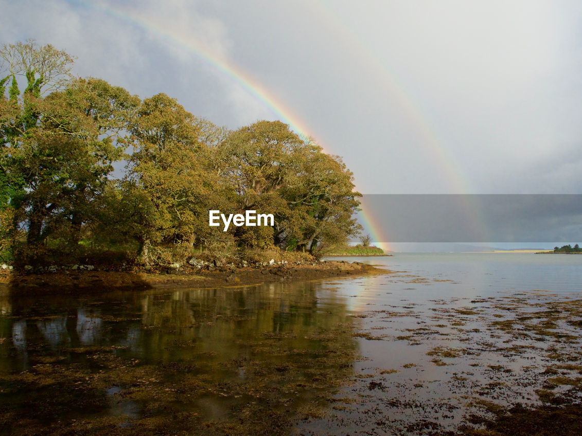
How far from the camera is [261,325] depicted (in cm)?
1158

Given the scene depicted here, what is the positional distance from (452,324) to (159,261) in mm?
19046

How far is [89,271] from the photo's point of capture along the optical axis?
21.2 m

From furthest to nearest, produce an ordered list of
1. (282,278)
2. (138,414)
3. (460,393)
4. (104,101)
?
(282,278) → (104,101) → (460,393) → (138,414)

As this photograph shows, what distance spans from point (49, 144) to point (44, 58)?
598 centimetres

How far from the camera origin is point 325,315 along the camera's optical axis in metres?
13.6

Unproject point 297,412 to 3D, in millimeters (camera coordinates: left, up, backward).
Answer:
(-95, -2740, -5289)

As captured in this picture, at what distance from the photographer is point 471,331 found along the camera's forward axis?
11.1 m

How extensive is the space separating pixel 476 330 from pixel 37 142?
74.0ft

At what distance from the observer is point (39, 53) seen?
863 inches

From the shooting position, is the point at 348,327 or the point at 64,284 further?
the point at 64,284

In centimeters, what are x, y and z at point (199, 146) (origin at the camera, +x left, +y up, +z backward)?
(669, 524, -2757)

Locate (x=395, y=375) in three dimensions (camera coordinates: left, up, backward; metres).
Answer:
(-1.97, -2.96, -7.03)

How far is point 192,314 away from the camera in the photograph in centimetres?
1321

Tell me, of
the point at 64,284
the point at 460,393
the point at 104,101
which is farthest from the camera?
the point at 104,101

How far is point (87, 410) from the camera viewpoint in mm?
5221

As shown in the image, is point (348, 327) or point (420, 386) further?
point (348, 327)

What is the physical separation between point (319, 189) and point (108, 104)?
77.0 ft

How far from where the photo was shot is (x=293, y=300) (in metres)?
17.7

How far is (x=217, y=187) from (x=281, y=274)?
332 inches

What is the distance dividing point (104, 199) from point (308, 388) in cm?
1964

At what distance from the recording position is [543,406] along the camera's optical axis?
220 inches

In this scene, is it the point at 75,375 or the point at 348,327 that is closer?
the point at 75,375
